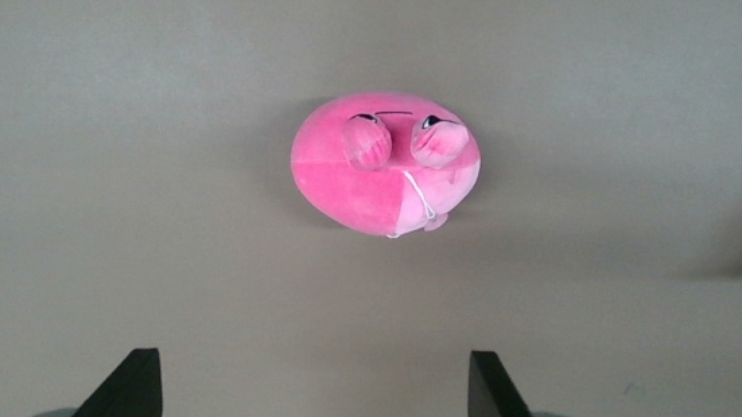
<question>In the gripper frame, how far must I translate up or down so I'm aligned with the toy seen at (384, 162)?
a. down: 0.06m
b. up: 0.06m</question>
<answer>b. up: 0.06m</answer>
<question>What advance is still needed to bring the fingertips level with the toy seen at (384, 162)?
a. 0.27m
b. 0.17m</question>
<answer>a. 0.27m</answer>
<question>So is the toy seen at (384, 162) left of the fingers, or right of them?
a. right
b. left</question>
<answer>a. right</answer>
